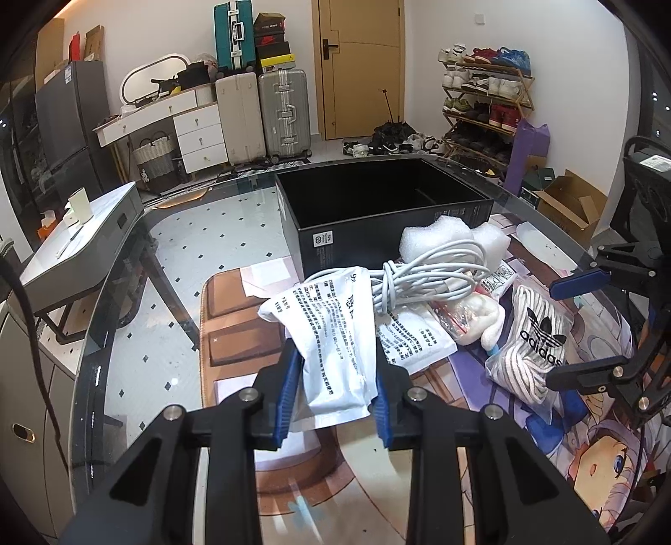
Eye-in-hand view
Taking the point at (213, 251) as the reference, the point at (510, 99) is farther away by 635 mm.
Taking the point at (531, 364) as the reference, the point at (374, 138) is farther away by 1776 mm.
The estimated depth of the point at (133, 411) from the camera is 147 mm.
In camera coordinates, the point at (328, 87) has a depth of 1856 mm.
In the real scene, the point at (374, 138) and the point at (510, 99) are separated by 1182 mm, point to point.
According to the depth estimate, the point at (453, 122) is 1616 mm from the camera.
